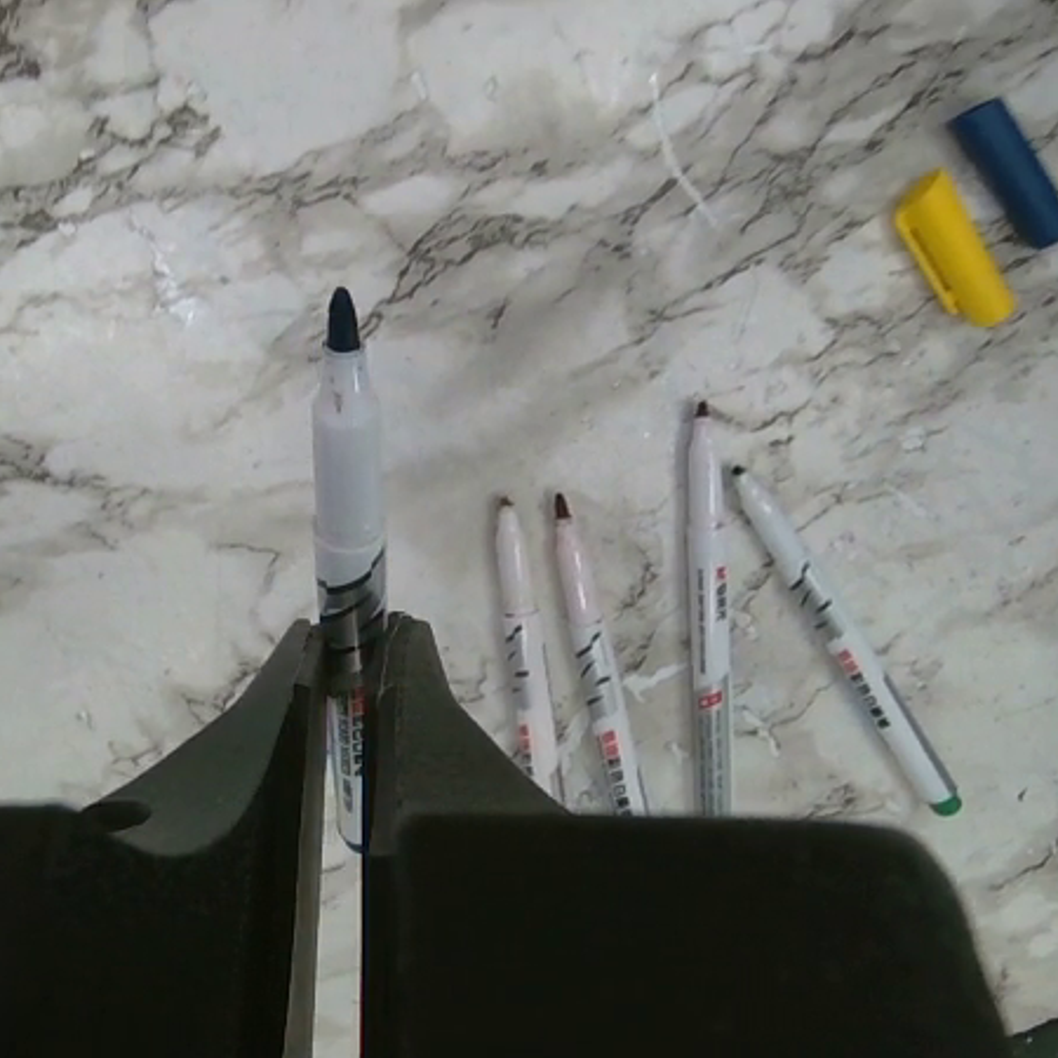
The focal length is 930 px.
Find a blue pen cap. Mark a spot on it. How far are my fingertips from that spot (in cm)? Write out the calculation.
Where the fingertips would meet: at (356, 642), depth ≈ 14.9 cm
Blue pen cap: at (990, 137), depth ≈ 22.3 cm
Forward = object depth - fingertip depth = 22.3 - 14.9 = 7.4 cm
Right of the fingertips ≈ 15.1 cm
Down from the fingertips ≈ -11.4 cm
Straight-line distance = √(forward² + right² + down²) = √(7.4² + 15.1² + (-11.4)²) = 20.3 cm
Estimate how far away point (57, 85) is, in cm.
20.9
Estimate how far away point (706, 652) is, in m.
0.250
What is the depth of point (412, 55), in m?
0.214
